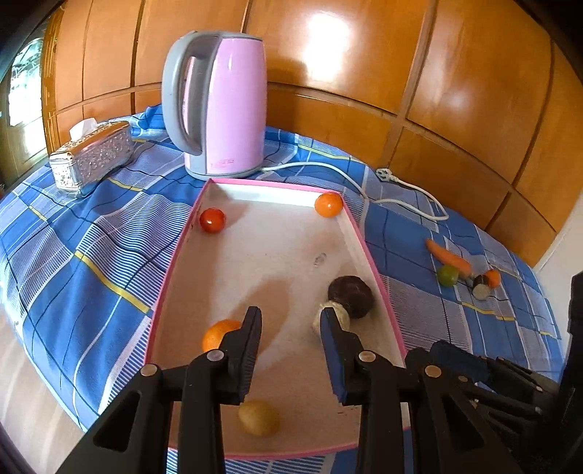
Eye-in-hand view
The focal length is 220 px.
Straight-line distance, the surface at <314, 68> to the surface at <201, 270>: 0.463 metres.
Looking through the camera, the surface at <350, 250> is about 0.263 metres away.
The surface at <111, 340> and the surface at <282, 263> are 0.186 metres apart.
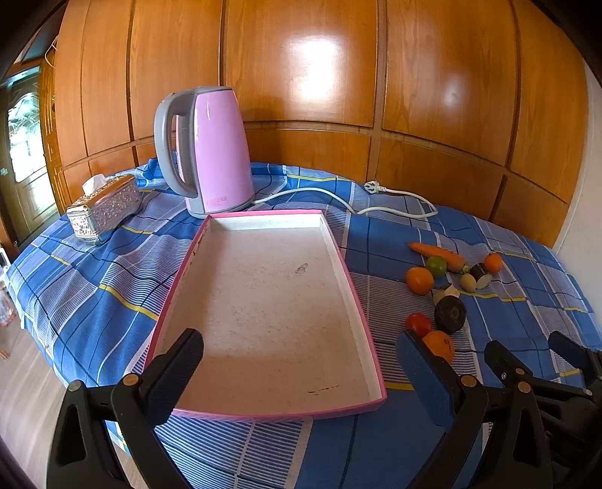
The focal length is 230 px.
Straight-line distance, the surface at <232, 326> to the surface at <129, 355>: 0.120 metres.
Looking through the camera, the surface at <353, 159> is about 0.511 metres away.
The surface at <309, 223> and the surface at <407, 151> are 0.331 metres apart.
